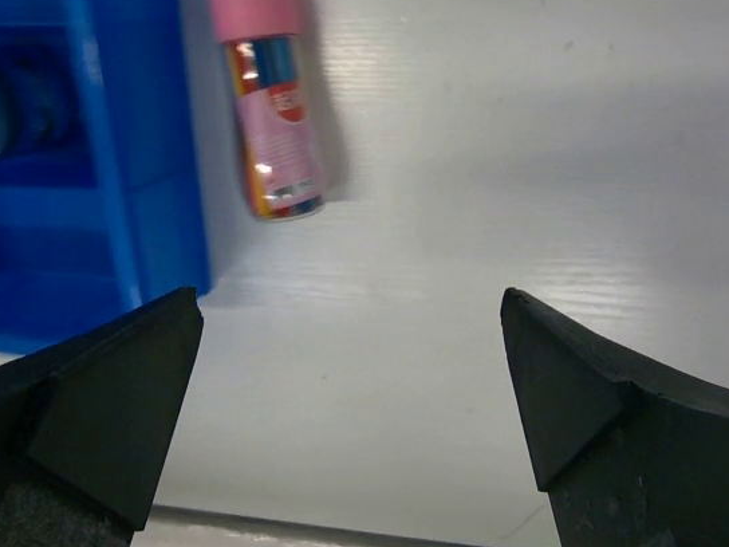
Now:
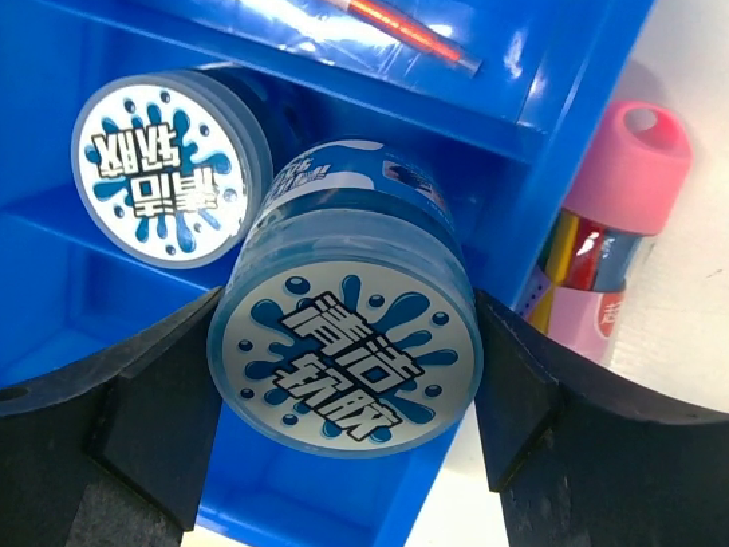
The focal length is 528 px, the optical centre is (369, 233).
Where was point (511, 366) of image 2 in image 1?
on the gripper
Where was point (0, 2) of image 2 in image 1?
out of view
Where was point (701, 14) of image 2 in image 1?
out of view
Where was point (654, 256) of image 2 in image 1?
[337, 63]
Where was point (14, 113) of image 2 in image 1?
out of view
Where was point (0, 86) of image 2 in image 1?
out of view
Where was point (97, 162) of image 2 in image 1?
out of view
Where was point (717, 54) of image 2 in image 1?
out of view
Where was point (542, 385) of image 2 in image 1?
on the gripper
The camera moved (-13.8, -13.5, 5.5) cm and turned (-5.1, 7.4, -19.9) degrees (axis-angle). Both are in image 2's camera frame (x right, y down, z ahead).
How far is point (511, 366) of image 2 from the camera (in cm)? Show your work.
In image 1: it moves with the camera, so can't triangulate
Depth ~ 9.7 cm
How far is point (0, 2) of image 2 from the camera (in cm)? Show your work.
In image 1: out of view, so can't triangulate
Depth ~ 16.8 cm
